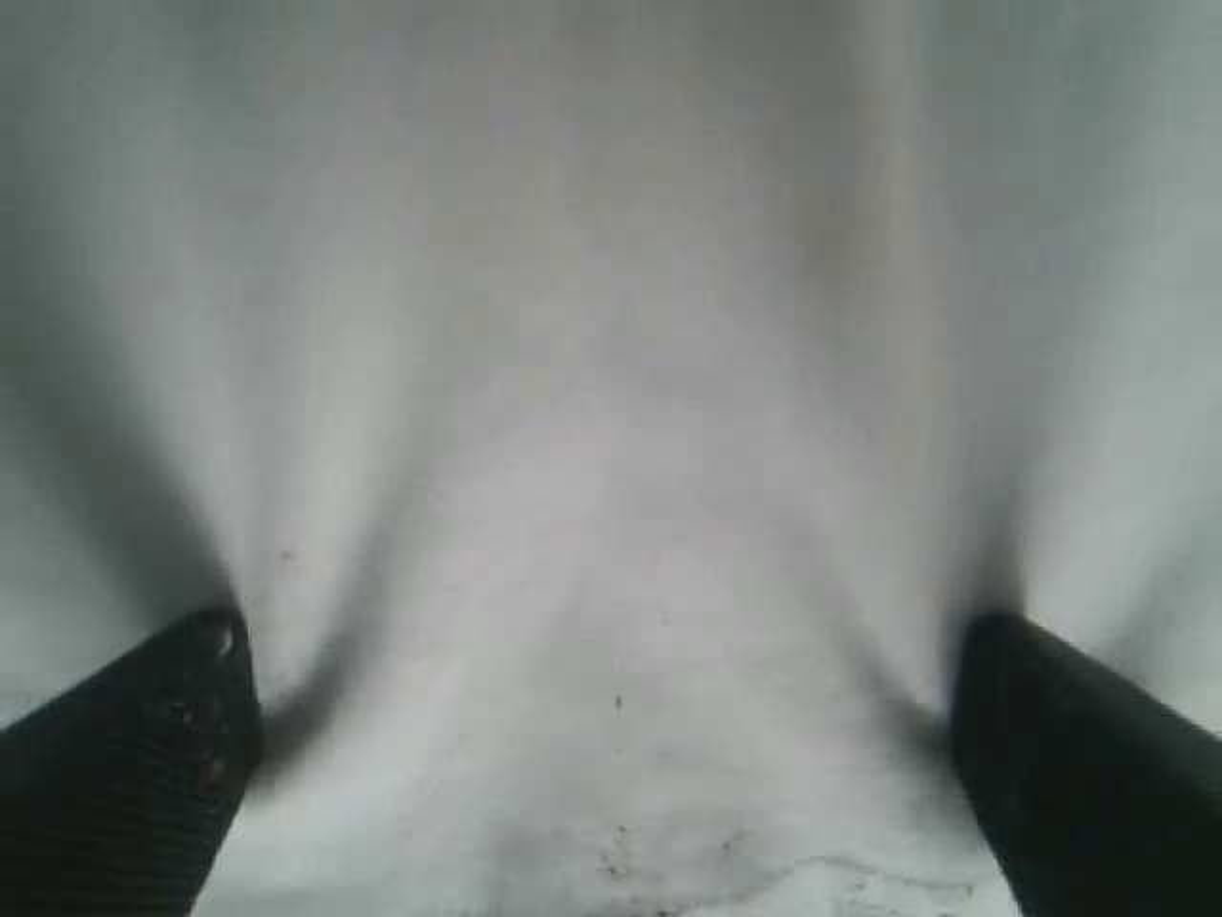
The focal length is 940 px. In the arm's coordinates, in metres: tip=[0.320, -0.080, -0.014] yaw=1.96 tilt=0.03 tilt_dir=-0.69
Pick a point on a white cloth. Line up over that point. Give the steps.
White cloth: at (600, 371)
Where the gripper would land: (604, 674)
Gap right in the picture ≈ -0.002 m
Gap up in the picture ≈ 0.041 m
Picture right, in the arm's axes = (cos(yaw), sin(yaw)) = (cos(1.96), sin(1.96)) = (-0.379, 0.925)
Picture up, in the arm's axes = (-sin(yaw), cos(yaw)) = (-0.925, -0.379)
Move = gap right × picture right + gap up × picture up = -0.002 × (-0.379, 0.925) + 0.041 × (-0.925, -0.379) = (-0.037, -0.017) m
New position = tip + move = (0.320, -0.080) + (-0.037, -0.017) = (0.283, -0.097) m
Length of the move = √((-0.037)² + (-0.017)²) = 0.041 m
Lined up before moving (within 0.02 m)? 0.041 ≥ 0.02, so no
